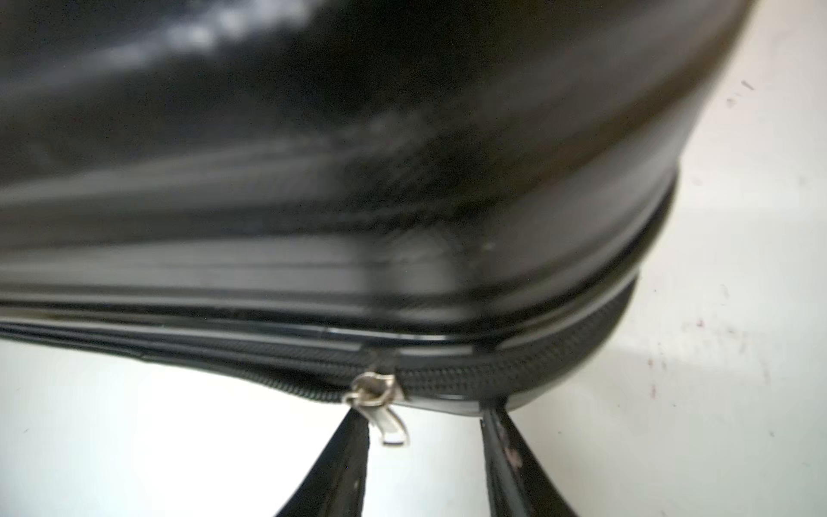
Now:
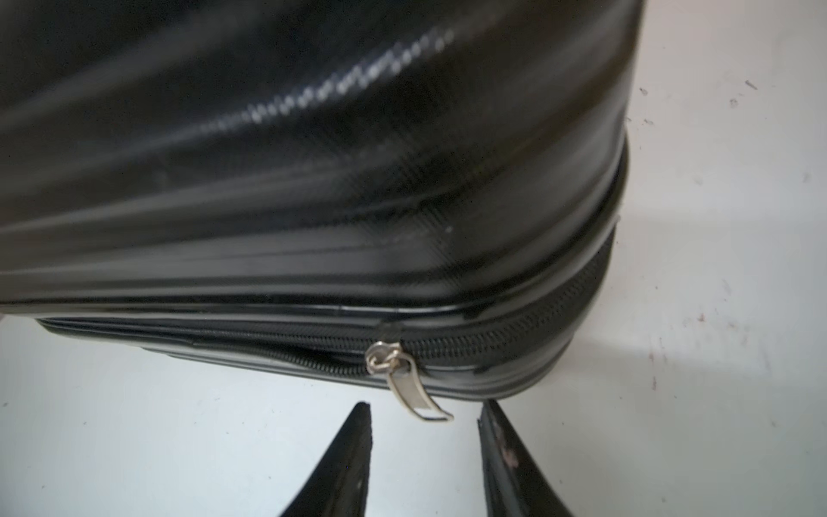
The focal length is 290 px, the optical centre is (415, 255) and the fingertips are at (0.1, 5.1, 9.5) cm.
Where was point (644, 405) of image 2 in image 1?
[643, 412]
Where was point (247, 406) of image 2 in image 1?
[214, 412]
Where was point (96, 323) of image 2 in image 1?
[23, 327]
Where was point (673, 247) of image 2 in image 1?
[672, 248]
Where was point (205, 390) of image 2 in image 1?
[164, 395]
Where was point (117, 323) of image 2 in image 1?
[47, 328]
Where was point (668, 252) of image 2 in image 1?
[667, 254]
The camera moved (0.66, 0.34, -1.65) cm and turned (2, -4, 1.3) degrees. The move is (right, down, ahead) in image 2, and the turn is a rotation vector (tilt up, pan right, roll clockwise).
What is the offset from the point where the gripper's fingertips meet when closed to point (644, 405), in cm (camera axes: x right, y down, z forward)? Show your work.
In image 1: (643, 412)
Lens distortion: small
Corrected for the turn = (643, 412) rotated by (-2, 4, -1.3) degrees = (687, 430)
Shift in x = 687 - 644 = 43 px
Pixels from centre = 687 - 415 = 272 px
Depth = (focal length · move right - pixels from centre · move ahead) / shift = (290 · 0.66 - 272 · (-1.65)) / 43 = (191.4 - (-448.8)) / 43 = 640.2 / 43 = 14.9 cm
Right of the camera ≈ 11.8 cm
Down from the camera ≈ 7.2 cm
Offset = (right, down, depth) - fingertips = (11.8, 7.2, 14.9) - (0.1, 5.1, 9.5) = (11.7, 2.1, 5.4) cm
Between the fingers? no
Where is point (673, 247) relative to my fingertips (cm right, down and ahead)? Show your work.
In image 1: (672, 248)
Lens distortion: small
Corrected for the turn = (672, 248) rotated by (-2, 4, -1.3) degrees = (710, 252)
Shift in x = 710 - 673 = 37 px
Pixels from centre = 710 - 415 = 295 px
Depth = (focal length · move right - pixels from centre · move ahead) / shift = (290 · 0.66 - 295 · (-1.65)) / 37 = (191.4 - (-486.75)) / 37 = 678.15 / 37 = 18.3 cm
Right of the camera = (x - centre x) · depth / focal length = (673 - 415) · 18.3 / 290 = 16.3 cm
Down from the camera = (y - centre y) · depth / focal length = (247 - 255) · 18.3 / 290 = -0.5 cm
Offset = (right, down, depth) - fingertips = (16.3, -0.5, 18.3) - (0.1, 5.1, 9.5) = (16.2, -5.6, 8.8) cm
Between the fingers? no
